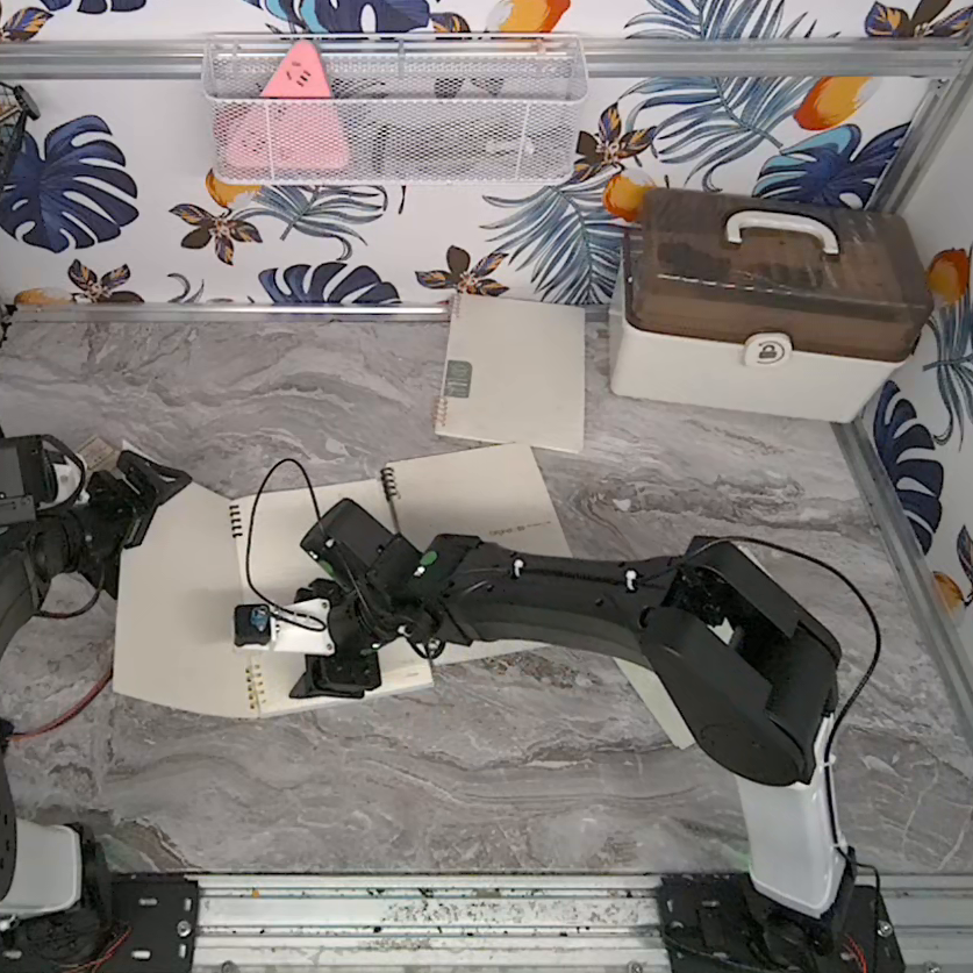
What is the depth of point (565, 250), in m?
1.20
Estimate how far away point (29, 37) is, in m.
0.95
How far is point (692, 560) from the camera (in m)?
0.54
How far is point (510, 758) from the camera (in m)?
0.86
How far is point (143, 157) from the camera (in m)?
1.08
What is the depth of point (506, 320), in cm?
124.4
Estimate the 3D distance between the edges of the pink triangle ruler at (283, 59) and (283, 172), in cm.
11.4
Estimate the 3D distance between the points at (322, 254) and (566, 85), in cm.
40.1
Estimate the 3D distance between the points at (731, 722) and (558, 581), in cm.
13.8
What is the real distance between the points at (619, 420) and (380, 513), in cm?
34.5
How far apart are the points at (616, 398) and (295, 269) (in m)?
0.47
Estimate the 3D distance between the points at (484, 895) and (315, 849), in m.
0.16
